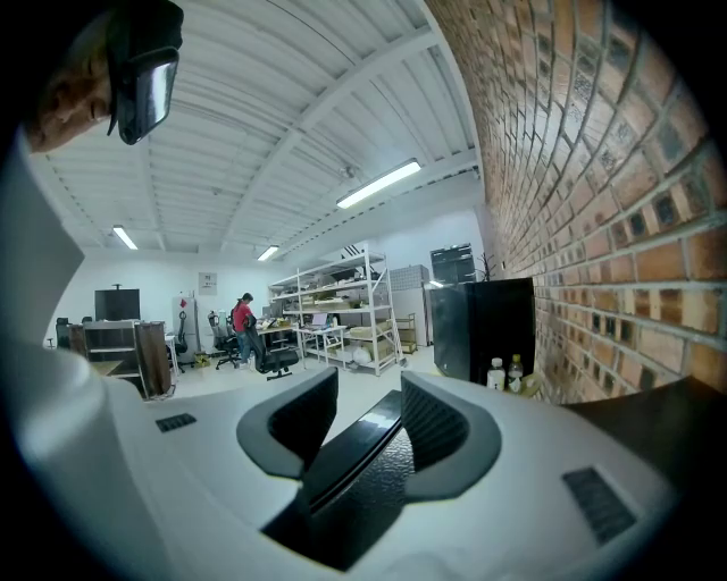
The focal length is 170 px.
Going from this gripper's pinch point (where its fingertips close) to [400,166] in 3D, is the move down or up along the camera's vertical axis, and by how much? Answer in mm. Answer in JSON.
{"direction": "up", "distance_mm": 1334}

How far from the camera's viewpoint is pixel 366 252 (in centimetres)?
252.6

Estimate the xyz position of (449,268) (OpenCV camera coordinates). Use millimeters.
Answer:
(1844, -371, 3511)

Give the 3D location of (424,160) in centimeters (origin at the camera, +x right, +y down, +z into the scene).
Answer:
(81.3, -171.3, 197.2)

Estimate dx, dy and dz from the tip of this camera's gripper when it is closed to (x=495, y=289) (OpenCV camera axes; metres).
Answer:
(0.544, -0.034, 0.496)

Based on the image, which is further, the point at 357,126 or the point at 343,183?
the point at 343,183

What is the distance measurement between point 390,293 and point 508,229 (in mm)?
2046

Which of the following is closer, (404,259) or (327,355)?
(327,355)

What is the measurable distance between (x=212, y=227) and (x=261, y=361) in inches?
115.43

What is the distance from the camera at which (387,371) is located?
2596mm

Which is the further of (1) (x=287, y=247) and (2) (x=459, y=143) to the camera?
(1) (x=287, y=247)

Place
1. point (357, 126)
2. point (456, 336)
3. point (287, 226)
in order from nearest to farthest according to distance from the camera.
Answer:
point (456, 336) < point (357, 126) < point (287, 226)

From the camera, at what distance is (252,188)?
1884 mm

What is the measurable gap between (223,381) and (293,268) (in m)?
3.50

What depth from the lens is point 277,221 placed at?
3298mm

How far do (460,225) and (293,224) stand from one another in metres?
3.62

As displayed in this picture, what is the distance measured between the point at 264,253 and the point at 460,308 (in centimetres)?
439.5

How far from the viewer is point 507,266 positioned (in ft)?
5.10

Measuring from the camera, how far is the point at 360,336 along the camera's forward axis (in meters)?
2.65

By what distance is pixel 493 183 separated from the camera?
122.4 cm

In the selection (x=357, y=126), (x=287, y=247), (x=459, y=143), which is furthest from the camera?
(x=287, y=247)

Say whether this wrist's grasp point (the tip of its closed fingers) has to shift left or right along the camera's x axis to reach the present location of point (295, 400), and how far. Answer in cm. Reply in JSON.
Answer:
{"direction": "left", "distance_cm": 2.2}

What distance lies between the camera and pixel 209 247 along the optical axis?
345.9 cm

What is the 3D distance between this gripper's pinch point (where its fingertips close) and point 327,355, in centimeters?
329.2

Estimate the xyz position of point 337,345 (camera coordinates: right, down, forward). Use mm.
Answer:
(-503, 1125, 3064)

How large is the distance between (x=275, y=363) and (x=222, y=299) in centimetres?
283.6

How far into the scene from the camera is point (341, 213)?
323.4cm
